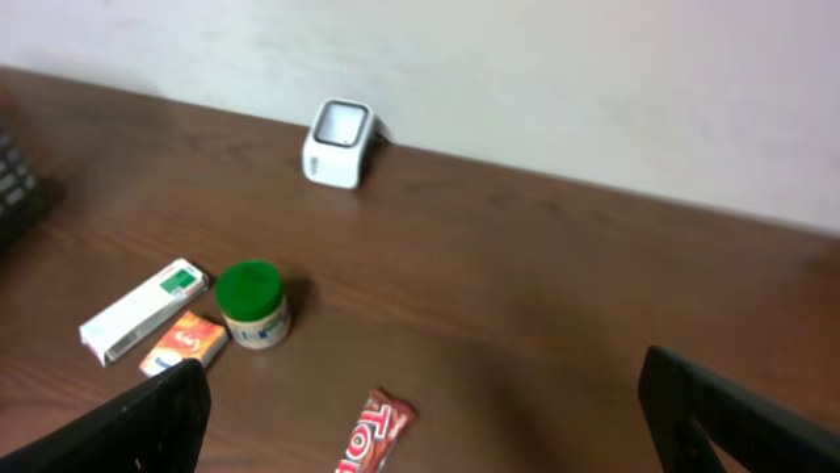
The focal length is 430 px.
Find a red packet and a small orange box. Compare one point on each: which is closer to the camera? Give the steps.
Red packet: pixel (386, 418), depth ≈ 40.7 cm
Small orange box: pixel (193, 339), depth ≈ 45.2 cm
Comparison: 40.7 < 45.2
Answer: red packet
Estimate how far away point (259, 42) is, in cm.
69.2
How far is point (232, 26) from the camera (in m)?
0.683
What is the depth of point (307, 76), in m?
0.715
